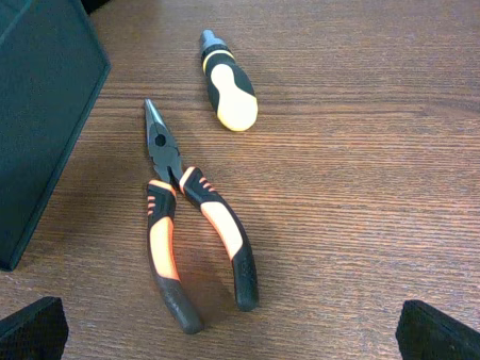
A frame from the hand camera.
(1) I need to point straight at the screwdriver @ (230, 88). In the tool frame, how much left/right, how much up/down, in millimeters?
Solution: left 1 / up 38
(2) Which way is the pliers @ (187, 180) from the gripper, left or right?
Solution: left
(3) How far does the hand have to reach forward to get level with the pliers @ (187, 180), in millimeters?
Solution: 118
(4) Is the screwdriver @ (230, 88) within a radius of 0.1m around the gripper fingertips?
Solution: No
